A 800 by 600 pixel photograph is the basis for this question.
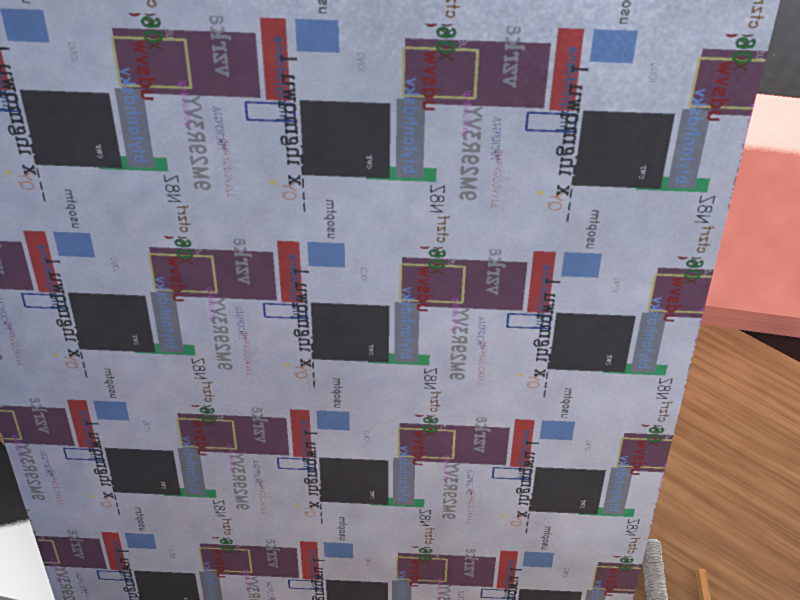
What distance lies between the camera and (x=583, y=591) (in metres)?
0.42

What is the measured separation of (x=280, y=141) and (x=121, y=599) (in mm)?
208

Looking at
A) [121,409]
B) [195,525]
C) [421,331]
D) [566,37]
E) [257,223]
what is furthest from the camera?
[195,525]

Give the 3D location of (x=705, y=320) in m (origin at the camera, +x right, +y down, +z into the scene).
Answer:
(0.135, 0.009, 0.569)

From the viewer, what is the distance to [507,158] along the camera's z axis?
0.30 metres

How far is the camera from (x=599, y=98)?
0.28m

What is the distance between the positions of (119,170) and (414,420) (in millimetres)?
113

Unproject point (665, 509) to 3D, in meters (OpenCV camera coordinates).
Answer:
(0.103, 0.081, 0.498)

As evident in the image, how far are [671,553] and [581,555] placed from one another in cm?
9.1

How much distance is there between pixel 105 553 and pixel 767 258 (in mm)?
328

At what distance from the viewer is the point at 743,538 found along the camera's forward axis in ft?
1.60

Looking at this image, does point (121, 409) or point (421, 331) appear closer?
point (421, 331)

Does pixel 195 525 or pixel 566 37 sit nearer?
pixel 566 37

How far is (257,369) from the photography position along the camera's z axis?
1.156 ft

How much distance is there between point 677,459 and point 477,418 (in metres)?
0.18

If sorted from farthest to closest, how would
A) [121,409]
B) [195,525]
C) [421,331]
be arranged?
[195,525], [121,409], [421,331]

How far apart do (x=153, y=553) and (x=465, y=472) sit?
111 millimetres

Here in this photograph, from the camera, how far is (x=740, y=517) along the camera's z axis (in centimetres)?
49.6

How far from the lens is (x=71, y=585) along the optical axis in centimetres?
43.2

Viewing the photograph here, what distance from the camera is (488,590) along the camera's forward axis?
42.2 centimetres

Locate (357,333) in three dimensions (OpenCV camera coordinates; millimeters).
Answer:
(-11, 9, 341)

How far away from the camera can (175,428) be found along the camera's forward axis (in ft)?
1.22

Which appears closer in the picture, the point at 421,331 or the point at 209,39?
the point at 209,39
